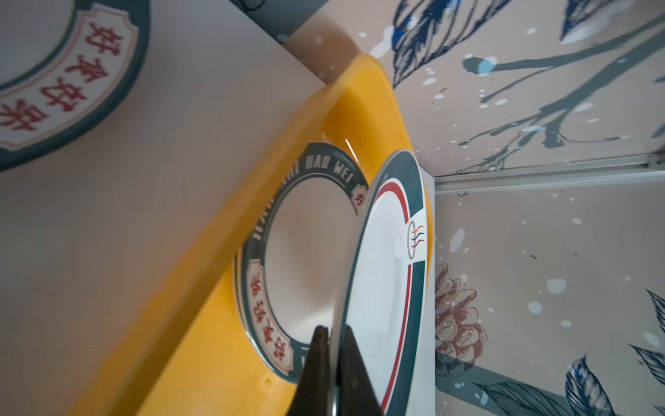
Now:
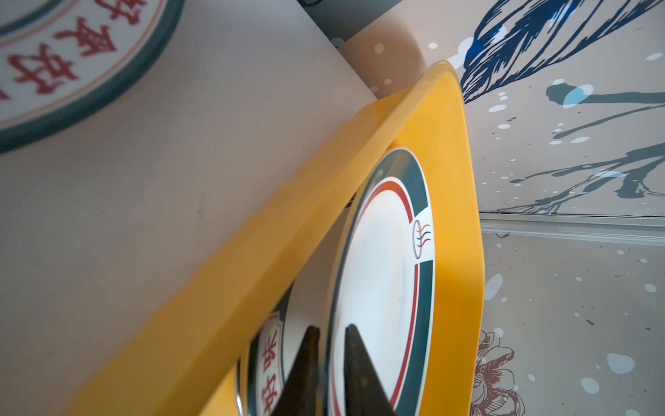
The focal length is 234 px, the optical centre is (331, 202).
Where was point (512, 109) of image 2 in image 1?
[441, 81]
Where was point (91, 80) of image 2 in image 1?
[95, 98]
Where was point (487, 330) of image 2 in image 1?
[454, 278]
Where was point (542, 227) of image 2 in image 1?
[493, 183]
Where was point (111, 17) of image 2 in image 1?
[100, 51]
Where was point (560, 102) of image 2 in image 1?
[476, 72]
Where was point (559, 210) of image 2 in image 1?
[505, 165]
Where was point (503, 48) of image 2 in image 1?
[419, 32]
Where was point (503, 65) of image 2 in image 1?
[422, 45]
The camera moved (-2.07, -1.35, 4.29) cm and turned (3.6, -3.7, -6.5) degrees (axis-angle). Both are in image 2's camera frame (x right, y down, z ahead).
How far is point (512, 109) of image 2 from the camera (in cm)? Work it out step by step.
Match in image 1: (441, 81)
Lens distortion: small, but non-square pixels can throw off triangulation
Depth by eye: about 24.4 cm
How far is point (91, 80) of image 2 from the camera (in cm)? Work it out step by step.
Match in image 1: (95, 98)
Lens distortion: small, but non-square pixels can throw off triangulation
Depth by eye: about 6.8 cm
